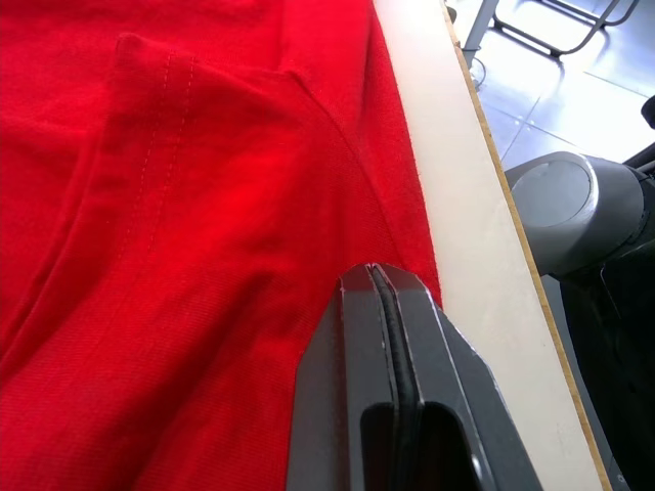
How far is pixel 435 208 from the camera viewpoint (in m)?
0.120

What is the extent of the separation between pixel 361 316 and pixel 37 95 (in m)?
0.116

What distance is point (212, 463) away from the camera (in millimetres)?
76

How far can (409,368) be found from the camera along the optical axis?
0.200ft

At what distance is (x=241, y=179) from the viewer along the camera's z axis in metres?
0.106

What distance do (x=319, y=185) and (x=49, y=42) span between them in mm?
104

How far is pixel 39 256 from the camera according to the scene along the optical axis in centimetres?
9.3

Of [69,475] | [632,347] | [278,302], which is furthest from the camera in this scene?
[632,347]

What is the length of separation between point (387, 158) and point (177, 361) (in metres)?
0.079

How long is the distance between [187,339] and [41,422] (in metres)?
0.028

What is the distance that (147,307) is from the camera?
8.6 cm

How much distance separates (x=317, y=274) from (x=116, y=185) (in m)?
0.056

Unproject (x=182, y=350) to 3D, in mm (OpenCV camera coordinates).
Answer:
(-29, 21, 80)

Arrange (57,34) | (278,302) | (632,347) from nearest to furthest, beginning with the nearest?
(278,302), (57,34), (632,347)

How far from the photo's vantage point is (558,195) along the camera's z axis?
281 mm

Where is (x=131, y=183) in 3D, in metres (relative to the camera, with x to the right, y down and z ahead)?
(-0.051, -0.016, 0.103)

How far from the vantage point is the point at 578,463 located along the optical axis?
9.4 cm

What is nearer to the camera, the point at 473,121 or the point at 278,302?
the point at 278,302

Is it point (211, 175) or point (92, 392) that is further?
point (211, 175)

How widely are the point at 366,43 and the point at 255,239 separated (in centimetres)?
9.0

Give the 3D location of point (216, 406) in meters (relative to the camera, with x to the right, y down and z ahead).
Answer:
(-0.023, 0.033, 0.081)

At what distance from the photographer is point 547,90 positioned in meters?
1.182

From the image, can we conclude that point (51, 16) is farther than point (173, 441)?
Yes
